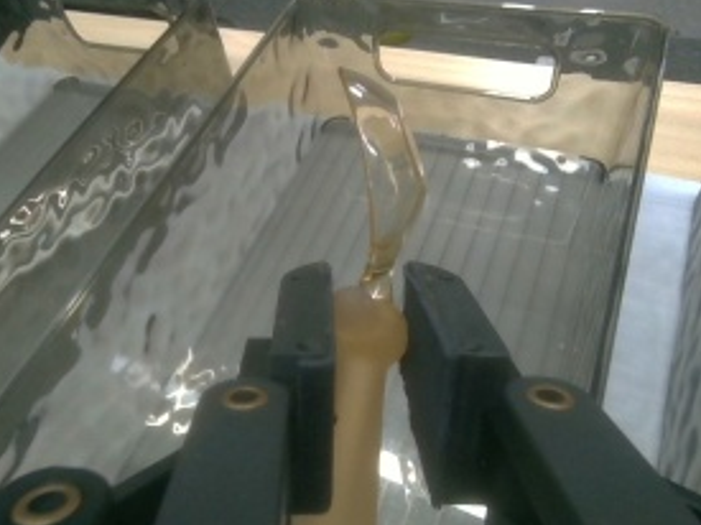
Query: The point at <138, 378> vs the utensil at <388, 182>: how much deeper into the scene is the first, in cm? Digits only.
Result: 11
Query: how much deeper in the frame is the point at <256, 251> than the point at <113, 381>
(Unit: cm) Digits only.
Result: 7
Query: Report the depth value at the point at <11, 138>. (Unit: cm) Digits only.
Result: 34
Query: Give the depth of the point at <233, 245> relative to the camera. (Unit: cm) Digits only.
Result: 25
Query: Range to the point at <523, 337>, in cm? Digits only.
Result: 23
